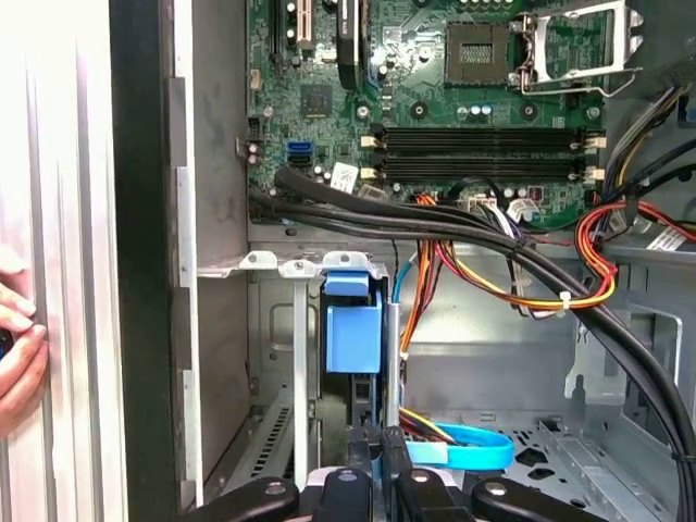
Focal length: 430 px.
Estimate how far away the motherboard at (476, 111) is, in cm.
29.8
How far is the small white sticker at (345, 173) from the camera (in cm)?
23.2
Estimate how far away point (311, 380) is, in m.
0.181
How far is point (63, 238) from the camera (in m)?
0.339
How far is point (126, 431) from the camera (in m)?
0.162
